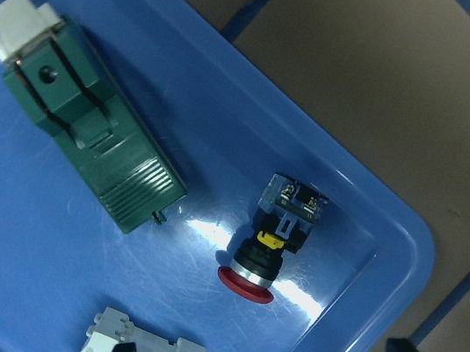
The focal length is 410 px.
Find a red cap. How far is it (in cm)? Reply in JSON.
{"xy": [257, 294], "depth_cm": 25.5}
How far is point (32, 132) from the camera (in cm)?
25.2
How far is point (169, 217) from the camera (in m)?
0.266
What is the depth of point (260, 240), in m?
0.249
